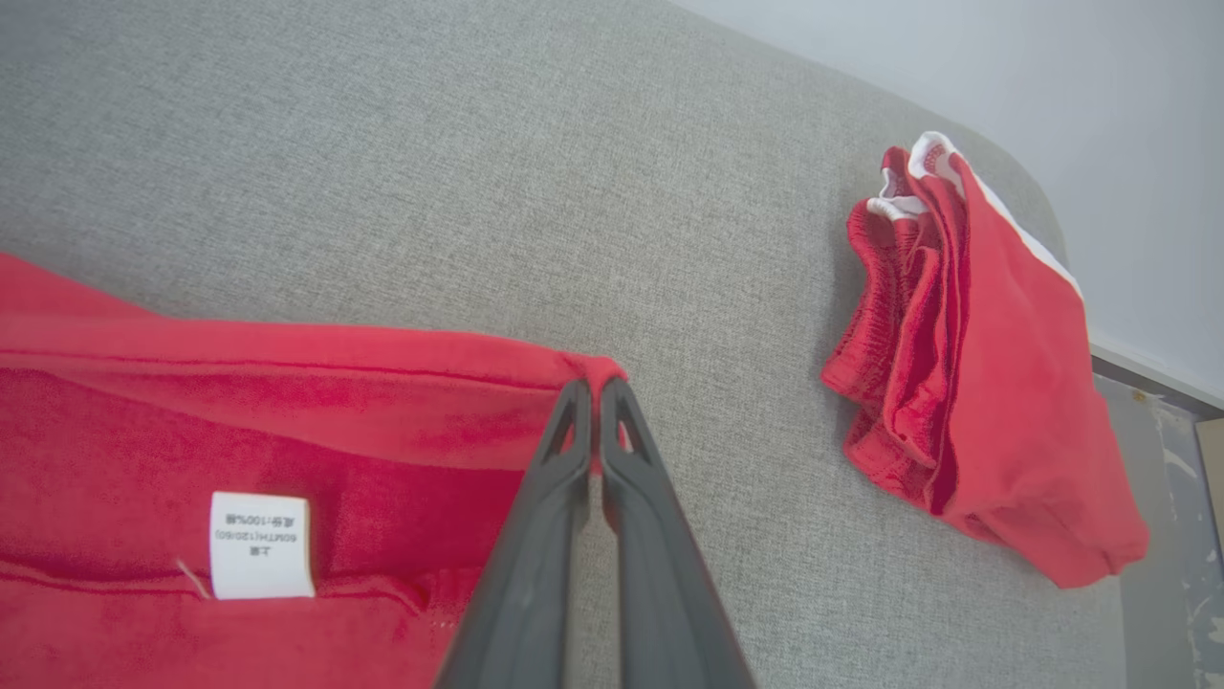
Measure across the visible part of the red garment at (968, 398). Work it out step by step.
Actual span: about 17.8 cm
Endpoints: (898, 148), (1010, 546)
Apparent span = sqrt((1010 - 898)^2 + (546 - 148)^2) = 413 px
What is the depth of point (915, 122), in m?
0.310
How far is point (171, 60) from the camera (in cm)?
18.2
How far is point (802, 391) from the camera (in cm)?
20.4
